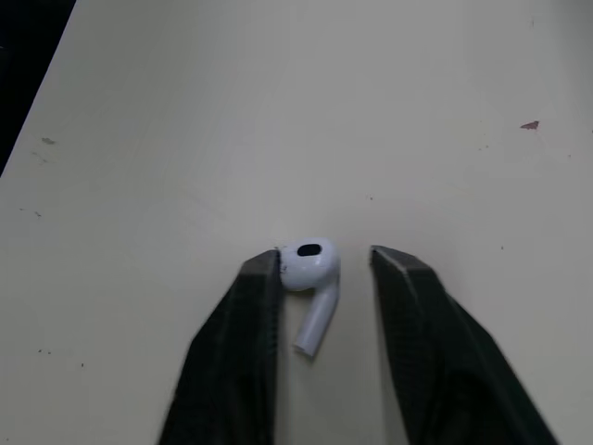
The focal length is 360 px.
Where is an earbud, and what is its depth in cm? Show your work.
Position in the image: (309, 261)
Opposite edges: (310, 238), (310, 356)
Size in the image = 356 - 238 = 118 px
True size: about 3.0 cm
Distance from the camera = focal length * true size / size in the image = 360 * 3.0 / 118 = 9.2 cm
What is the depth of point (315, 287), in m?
0.097
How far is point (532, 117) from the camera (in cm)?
12.0
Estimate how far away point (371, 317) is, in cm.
9.6
